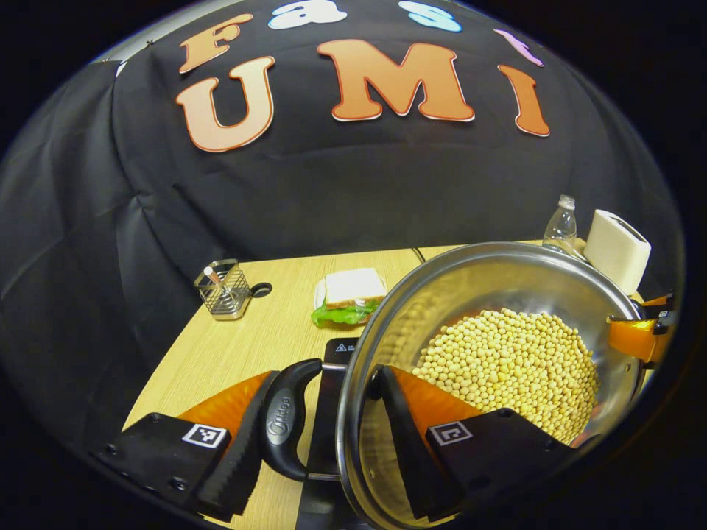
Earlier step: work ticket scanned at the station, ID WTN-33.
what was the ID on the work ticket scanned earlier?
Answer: WTN-33
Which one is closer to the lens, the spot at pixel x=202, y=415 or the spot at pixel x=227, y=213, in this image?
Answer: the spot at pixel x=202, y=415
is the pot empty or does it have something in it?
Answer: It's partly filled with small round pale-yellow beans.
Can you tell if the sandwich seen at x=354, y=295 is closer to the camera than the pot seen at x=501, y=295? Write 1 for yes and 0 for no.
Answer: 0
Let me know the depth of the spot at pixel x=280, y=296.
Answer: Looks like 479 mm.
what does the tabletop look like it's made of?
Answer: light wood
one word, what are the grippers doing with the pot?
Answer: Lifting
